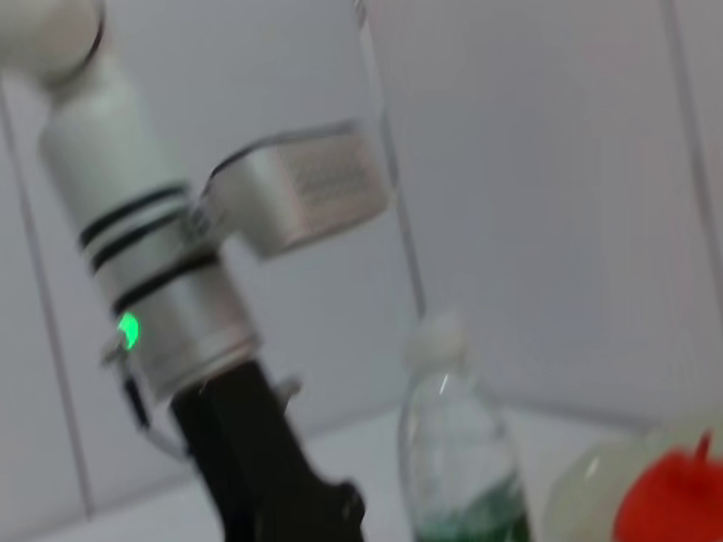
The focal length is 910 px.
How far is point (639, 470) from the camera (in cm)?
55.4
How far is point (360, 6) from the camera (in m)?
1.004
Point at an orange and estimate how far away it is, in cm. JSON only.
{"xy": [681, 505], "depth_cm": 47.4}
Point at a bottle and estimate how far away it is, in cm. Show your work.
Position in the image: (456, 466)
Edges: (398, 458), (510, 438)
Apparent span = √((510 − 398)² + (458 − 438)²) = 114 px
Actual span ≈ 5.6 cm
Distance from the camera = focal length × actual span ÷ apparent span = 910 × 5.6 ÷ 114 = 44.7 cm
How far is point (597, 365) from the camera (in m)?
0.810
